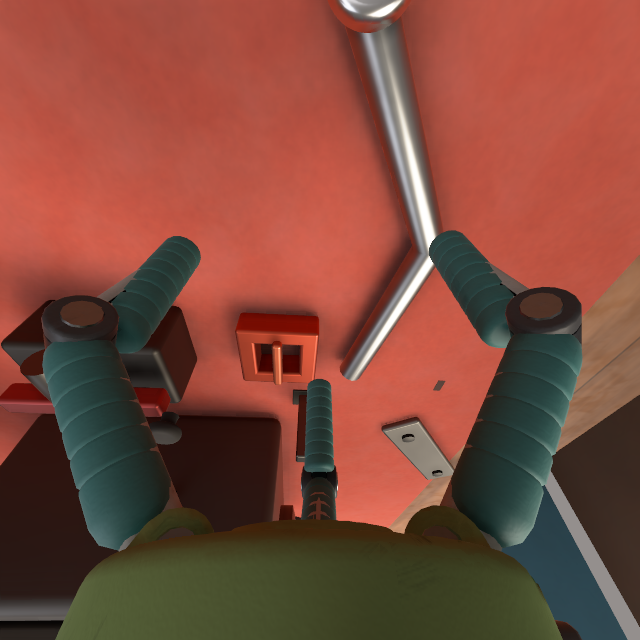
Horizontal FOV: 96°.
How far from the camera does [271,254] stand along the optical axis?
0.203 m

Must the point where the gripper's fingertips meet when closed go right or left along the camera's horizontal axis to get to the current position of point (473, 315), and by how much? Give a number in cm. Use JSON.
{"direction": "right", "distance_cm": 4.3}

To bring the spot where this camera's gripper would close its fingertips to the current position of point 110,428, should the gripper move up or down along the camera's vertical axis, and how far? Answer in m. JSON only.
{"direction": "down", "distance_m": 0.027}

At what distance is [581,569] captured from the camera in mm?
1491

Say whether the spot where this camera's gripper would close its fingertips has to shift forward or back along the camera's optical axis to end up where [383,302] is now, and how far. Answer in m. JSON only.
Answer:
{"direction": "forward", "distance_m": 0.085}

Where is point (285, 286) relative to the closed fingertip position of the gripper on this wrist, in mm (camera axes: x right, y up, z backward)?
(-25, 20, -92)

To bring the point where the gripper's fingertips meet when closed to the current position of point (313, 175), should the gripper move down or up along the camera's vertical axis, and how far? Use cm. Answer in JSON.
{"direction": "up", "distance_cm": 7.9}

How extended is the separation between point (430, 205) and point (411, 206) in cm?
1.0

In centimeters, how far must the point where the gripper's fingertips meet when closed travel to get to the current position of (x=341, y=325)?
12.3

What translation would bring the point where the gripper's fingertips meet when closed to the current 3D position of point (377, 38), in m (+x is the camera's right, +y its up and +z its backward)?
(0.025, 0.106, 0.015)

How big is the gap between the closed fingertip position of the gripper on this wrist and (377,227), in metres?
0.091

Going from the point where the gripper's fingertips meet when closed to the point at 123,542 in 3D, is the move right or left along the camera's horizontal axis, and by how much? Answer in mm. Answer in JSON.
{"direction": "left", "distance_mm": 32}

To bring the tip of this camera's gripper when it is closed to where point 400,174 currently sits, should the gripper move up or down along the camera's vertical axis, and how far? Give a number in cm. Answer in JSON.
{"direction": "up", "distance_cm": 7.0}

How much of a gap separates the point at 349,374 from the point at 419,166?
175 mm

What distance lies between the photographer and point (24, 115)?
0.148 meters

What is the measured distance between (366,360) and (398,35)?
0.658 feet

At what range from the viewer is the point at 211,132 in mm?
154

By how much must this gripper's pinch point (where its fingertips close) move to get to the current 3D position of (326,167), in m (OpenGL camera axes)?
(0.005, 0.082, -0.036)

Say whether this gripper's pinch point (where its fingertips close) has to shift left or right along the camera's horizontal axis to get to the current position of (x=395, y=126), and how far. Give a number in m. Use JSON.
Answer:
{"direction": "right", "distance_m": 0.037}

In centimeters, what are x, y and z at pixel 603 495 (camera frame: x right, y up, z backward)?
(178.6, -110.6, -181.2)
